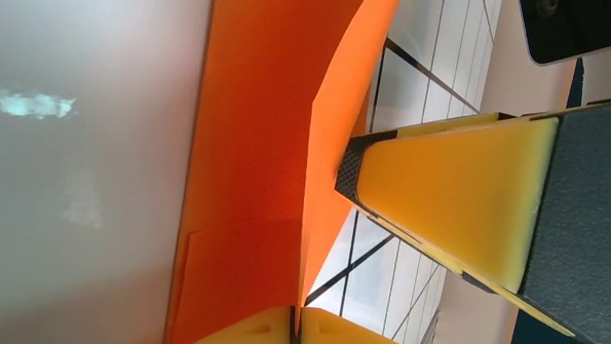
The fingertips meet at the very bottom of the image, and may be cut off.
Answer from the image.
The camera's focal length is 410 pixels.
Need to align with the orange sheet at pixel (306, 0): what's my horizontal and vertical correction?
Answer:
0.1 inches to the right and 2.7 inches up.
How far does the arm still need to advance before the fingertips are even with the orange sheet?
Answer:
1.3 inches.
